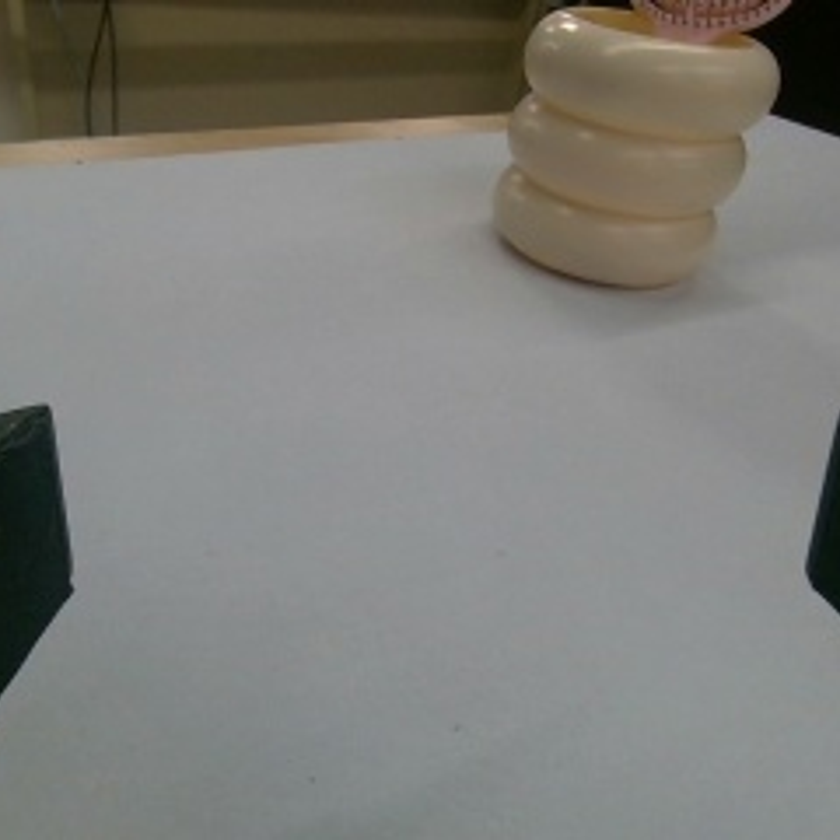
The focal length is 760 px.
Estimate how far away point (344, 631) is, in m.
0.17
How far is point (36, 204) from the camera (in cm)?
34.2
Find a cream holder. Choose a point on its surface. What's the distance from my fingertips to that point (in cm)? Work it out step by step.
Where the fingertips would meet: pixel (425, 433), depth ≈ 11.2 cm
Cream holder: pixel (642, 103), depth ≈ 28.9 cm
Ahead = object depth − fingertip depth = 28.9 − 11.2 = 17.7 cm
Right of the fingertips ≈ 9.9 cm
Down from the fingertips ≈ -12.3 cm
Straight-line distance = √(ahead² + right² + down²) = √(17.7² + 9.9² + (-12.3)²) = 23.7 cm
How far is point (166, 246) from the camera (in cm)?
32.3
